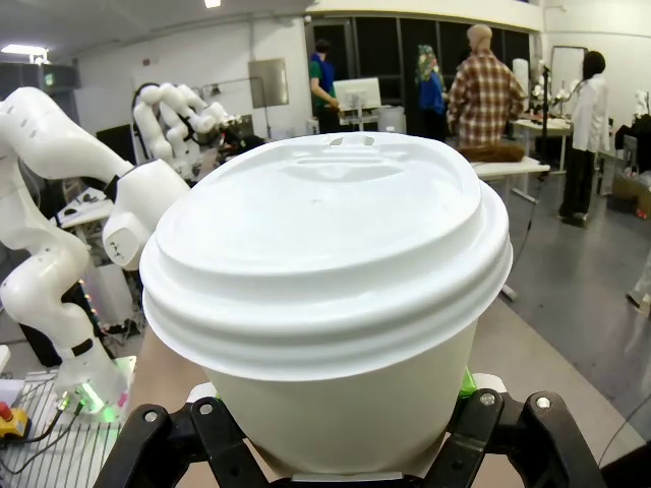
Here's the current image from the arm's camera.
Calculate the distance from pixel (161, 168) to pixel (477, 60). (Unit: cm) Roughly 228.6cm.
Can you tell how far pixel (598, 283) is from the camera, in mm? It's 2119mm away.
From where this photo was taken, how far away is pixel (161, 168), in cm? 48.7cm, roughly.
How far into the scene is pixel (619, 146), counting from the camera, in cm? It's 319.8cm away.
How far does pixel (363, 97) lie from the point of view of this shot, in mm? 4713mm.
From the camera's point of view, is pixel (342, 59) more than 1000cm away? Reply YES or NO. NO
